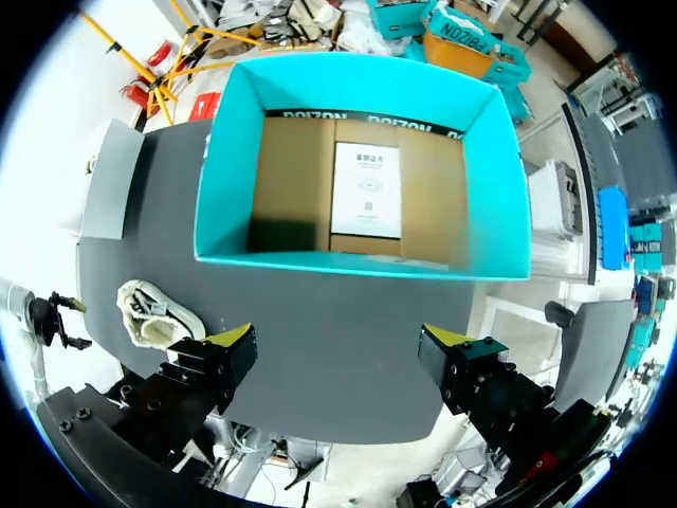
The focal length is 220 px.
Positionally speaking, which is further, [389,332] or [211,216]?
[389,332]

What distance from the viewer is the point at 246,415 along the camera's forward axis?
0.360m

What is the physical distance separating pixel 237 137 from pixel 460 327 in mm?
495

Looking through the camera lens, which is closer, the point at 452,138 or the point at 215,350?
the point at 215,350

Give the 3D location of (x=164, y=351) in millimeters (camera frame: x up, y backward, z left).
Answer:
(-235, -364, 410)

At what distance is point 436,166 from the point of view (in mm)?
358

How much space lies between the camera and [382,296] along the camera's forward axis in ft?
1.183

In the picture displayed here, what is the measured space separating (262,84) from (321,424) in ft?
2.089

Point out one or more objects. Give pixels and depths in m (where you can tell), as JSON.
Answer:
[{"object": "shoebox", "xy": [360, 264]}, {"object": "sneaker", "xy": [160, 319], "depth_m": 0.313}]

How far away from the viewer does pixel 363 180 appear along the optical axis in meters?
0.363

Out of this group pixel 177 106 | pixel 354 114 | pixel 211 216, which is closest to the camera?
pixel 211 216

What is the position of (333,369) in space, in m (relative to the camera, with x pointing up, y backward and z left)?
(-0.211, -0.360, 0.010)

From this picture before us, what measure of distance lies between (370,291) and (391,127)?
0.975ft

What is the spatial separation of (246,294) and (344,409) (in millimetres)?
289

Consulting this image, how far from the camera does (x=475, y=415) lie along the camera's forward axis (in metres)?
0.049

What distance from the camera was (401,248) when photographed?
36.0 cm

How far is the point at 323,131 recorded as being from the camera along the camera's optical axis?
362 mm

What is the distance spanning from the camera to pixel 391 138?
1.182 ft
